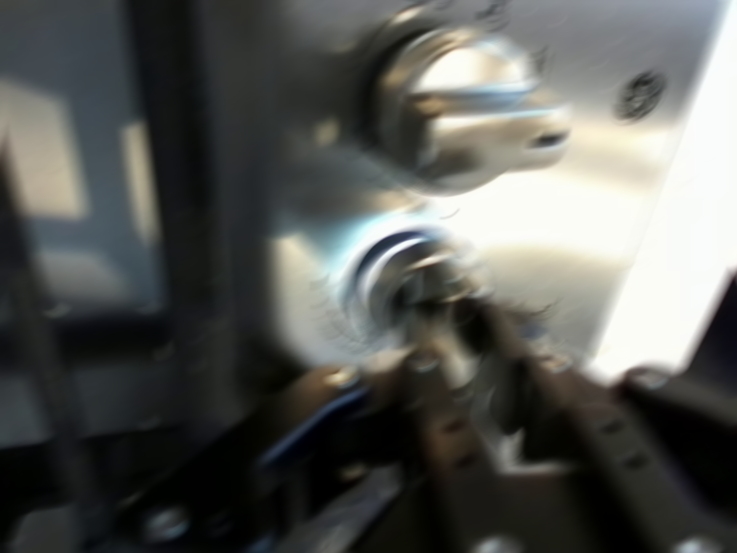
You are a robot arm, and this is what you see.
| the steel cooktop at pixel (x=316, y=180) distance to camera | 0.170 metres |
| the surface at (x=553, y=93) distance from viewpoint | 0.177 metres |
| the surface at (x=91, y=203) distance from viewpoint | 0.199 metres |
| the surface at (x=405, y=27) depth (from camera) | 0.153 metres |
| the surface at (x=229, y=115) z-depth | 0.154 metres |
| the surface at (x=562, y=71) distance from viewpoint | 0.174 metres |
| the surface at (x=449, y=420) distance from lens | 0.099 metres |
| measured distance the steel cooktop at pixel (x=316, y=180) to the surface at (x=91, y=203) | 0.088 metres |
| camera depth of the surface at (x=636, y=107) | 0.190 metres |
